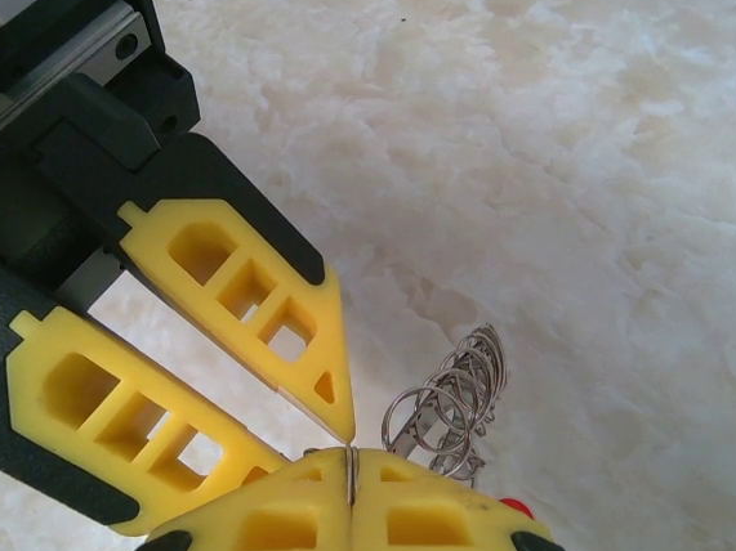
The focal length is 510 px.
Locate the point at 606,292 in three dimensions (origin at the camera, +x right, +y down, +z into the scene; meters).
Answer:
(0.130, 0.010, 0.280)

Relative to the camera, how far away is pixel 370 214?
327 mm

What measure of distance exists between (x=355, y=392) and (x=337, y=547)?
21.2 centimetres

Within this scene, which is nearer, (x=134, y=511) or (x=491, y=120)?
(x=134, y=511)

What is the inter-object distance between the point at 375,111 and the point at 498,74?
9.4 centimetres

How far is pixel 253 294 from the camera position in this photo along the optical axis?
11.3 centimetres

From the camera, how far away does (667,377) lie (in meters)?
0.254

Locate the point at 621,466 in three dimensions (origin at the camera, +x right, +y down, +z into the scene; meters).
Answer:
(0.118, 0.089, 0.236)

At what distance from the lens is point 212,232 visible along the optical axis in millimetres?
99

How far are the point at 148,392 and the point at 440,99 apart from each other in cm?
33.0

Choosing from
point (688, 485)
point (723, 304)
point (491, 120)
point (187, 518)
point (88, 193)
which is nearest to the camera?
point (187, 518)

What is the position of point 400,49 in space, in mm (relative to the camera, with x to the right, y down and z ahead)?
(25, -179, 405)

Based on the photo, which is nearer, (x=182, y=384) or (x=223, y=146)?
(x=182, y=384)

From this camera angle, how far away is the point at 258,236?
10.3 centimetres

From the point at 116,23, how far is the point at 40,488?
0.092 meters

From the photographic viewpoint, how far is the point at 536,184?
0.322m

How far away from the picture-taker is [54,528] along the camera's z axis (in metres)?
0.253

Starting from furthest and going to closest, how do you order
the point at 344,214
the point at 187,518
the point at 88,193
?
the point at 344,214 → the point at 88,193 → the point at 187,518

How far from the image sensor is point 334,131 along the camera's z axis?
14.50 inches

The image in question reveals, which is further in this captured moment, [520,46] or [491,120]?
[520,46]

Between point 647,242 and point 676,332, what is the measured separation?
2.19 inches

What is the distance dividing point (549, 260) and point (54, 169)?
262 mm

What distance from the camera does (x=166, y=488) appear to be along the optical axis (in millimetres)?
91
